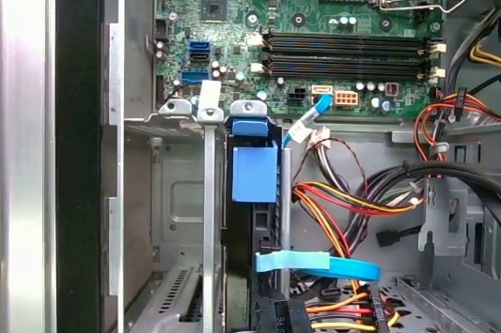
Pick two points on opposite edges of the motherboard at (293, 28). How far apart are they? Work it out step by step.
True span ≈ 24.0 cm
Endpoints: (155, 28), (440, 30)
Span in pixels = √((440 - 155)² + (30 - 28)²) = 285 px
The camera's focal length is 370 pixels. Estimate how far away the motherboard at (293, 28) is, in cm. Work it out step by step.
Depth = focal length × true span / span in pixels = 370 × 24.0 / 285 = 31.2 cm
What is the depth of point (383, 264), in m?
0.340
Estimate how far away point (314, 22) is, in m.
0.313
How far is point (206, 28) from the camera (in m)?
0.309
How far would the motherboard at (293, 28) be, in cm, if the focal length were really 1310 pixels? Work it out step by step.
Depth = focal length × true span / span in pixels = 1310 × 24.0 / 285 = 110.3 cm
